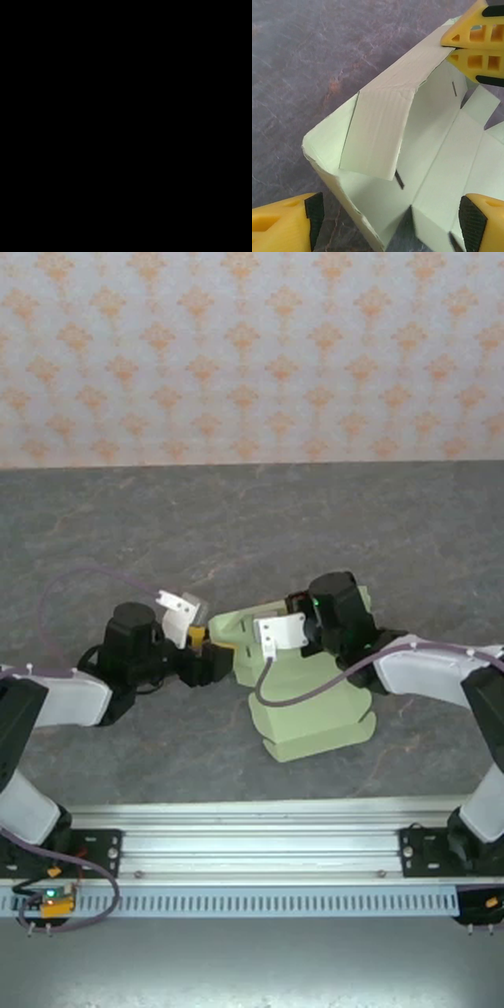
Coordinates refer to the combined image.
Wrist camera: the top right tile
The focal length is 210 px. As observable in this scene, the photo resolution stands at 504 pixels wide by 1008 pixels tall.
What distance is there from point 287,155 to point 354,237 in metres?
0.077

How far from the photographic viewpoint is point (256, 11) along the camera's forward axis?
234mm

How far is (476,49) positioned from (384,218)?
13.3 cm

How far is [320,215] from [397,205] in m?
0.078

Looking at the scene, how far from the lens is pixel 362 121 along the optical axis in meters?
0.112

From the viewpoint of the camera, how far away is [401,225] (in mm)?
155

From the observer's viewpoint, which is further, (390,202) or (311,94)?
(311,94)

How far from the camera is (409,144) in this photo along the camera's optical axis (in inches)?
7.42

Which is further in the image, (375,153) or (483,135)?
(483,135)

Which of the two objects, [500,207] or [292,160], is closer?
[500,207]

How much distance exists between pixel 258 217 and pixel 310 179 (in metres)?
0.083

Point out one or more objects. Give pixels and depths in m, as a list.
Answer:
- paper box [382,116]: 0.107 m

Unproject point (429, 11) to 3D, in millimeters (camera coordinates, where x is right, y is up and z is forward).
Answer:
(101, 225, 397)

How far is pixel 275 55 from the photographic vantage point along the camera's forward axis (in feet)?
0.682

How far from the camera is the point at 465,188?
0.182m

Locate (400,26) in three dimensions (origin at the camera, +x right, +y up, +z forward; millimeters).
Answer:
(36, 158, 325)

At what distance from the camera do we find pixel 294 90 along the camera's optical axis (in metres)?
0.193

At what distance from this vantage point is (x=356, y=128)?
0.370 ft
